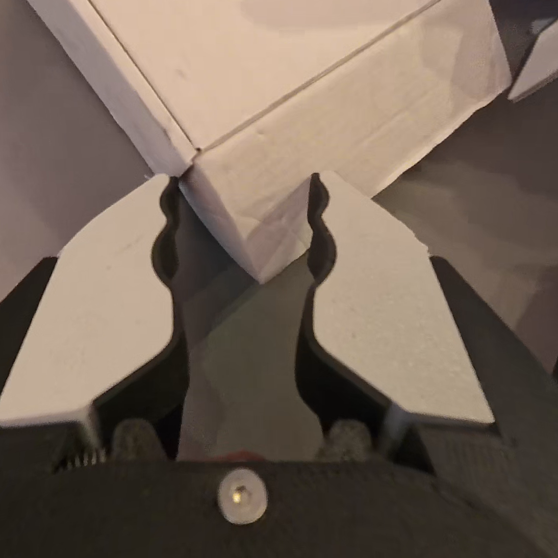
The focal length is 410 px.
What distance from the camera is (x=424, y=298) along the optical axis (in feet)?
0.279

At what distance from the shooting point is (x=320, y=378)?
0.075 metres

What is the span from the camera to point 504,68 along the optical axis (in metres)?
0.182

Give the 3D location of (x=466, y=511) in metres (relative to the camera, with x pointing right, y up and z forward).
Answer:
(0.021, -0.026, 0.055)

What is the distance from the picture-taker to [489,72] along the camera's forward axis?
17.8cm

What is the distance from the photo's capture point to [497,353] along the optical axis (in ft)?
0.252

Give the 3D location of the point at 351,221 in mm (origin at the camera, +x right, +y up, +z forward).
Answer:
(17, 16, 103)

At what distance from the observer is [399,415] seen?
0.068 m

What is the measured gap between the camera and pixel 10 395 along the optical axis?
65mm

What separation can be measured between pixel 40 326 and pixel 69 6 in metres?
0.097

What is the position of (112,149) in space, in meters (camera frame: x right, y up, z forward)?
(-0.069, 0.055, 0.157)

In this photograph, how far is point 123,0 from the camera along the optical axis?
0.107 meters

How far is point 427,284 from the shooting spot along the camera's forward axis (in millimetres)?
88
